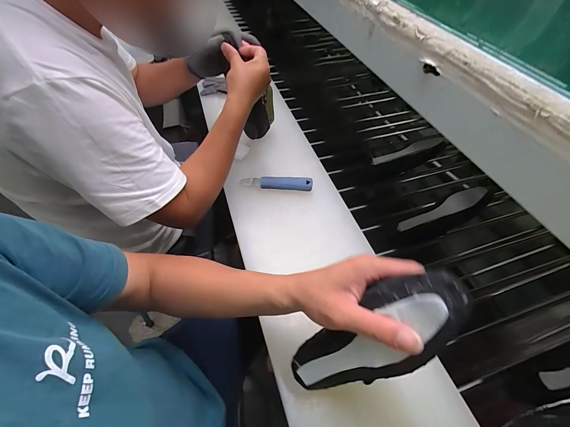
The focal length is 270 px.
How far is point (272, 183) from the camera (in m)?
0.586
